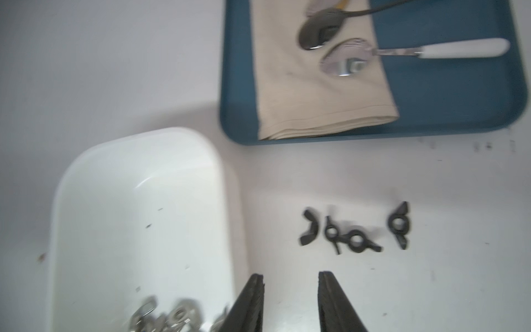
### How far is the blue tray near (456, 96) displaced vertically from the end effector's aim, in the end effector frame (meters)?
0.067 m up

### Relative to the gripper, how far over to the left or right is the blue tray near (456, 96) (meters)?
0.180 m right

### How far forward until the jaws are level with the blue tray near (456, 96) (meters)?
0.137 m

